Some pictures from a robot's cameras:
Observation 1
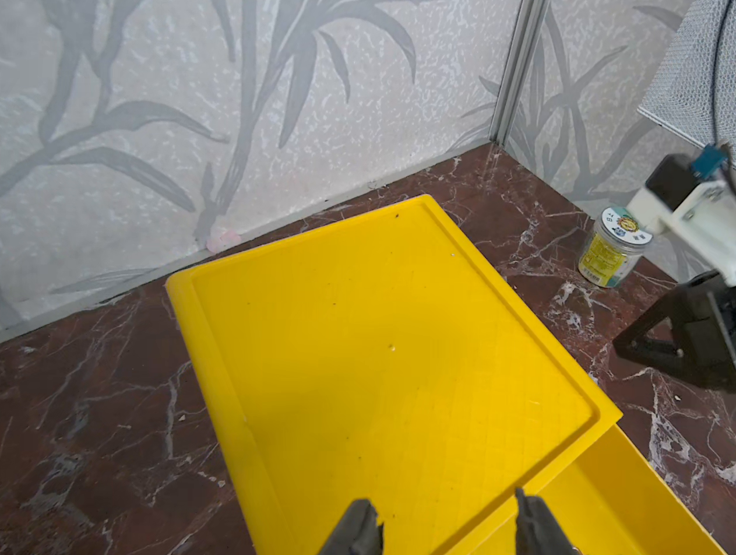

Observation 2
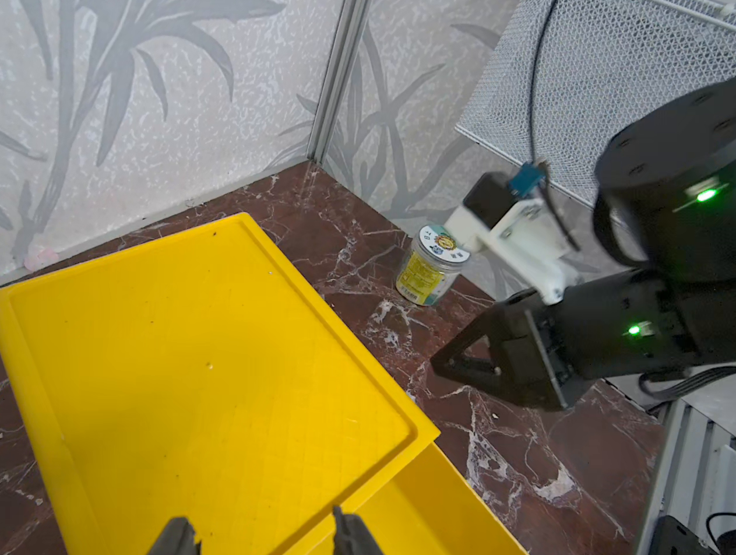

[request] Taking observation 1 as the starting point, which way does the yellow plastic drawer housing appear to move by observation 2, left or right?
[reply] left
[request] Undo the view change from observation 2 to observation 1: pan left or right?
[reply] right
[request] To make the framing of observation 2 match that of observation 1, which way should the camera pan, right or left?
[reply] left
